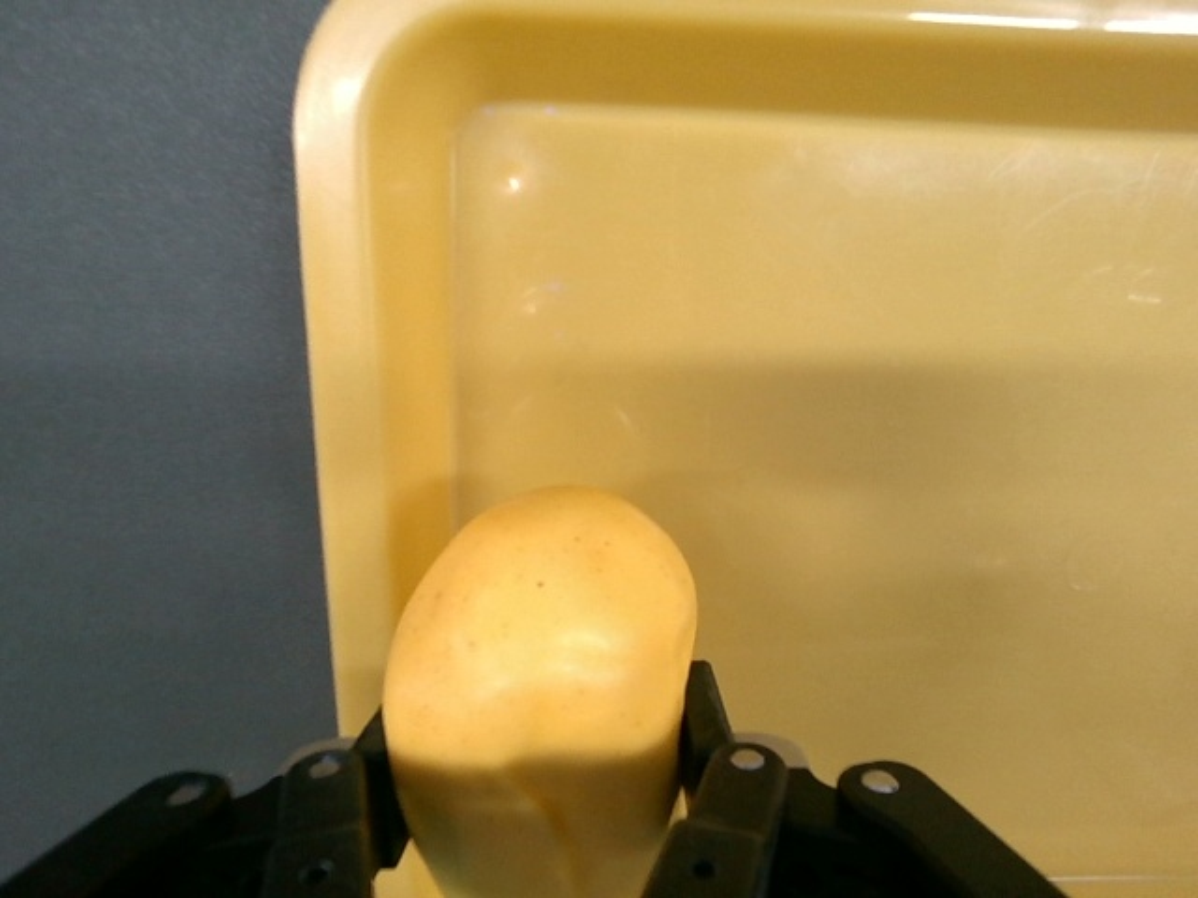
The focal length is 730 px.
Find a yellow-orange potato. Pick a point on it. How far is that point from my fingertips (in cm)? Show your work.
Where the fingertips would meet: pixel (559, 731), depth ≈ 16.4 cm
Yellow-orange potato: pixel (545, 646), depth ≈ 11.3 cm
Ahead = object depth - fingertip depth = 11.3 - 16.4 = -5.1 cm
Right of the fingertips ≈ 0.1 cm
Down from the fingertips ≈ -3.3 cm
Total distance = sqrt(ahead^2 + right^2 + down^2) = sqrt((-5.1)^2 + 0.1^2 + (-3.3)^2) = 6.1 cm
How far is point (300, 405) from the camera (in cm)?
17.6
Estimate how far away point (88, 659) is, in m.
0.191
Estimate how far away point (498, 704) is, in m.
0.111
